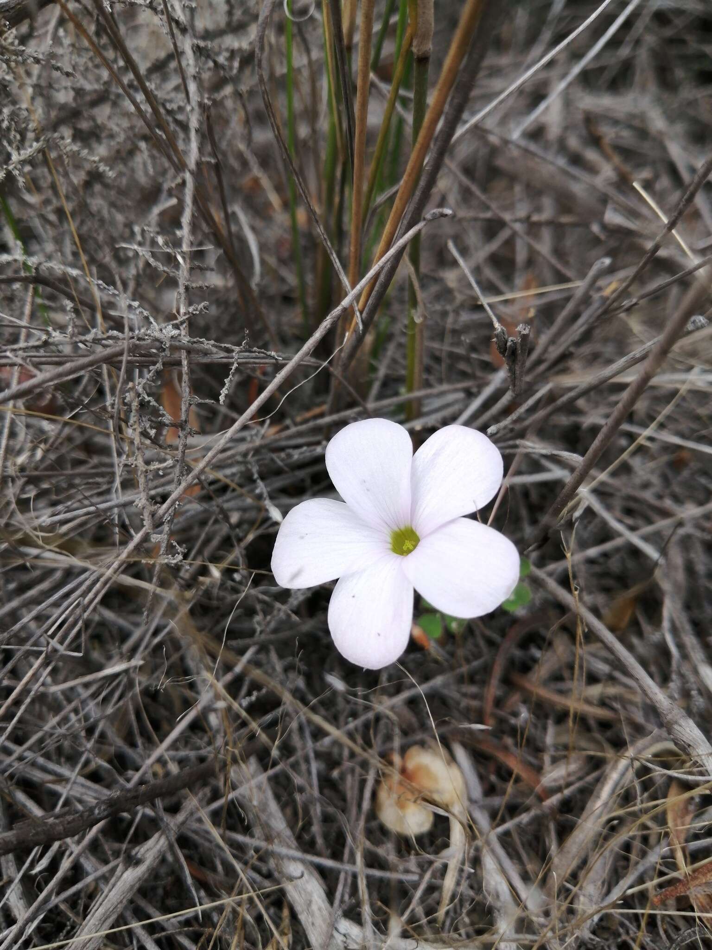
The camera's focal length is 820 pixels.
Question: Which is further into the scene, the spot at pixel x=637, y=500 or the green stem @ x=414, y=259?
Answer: The spot at pixel x=637, y=500, I'd say.

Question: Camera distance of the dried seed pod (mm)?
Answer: The camera is 131 mm from the dried seed pod.

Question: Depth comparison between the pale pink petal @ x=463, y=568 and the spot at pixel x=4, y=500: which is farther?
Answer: The more distant is the spot at pixel x=4, y=500.

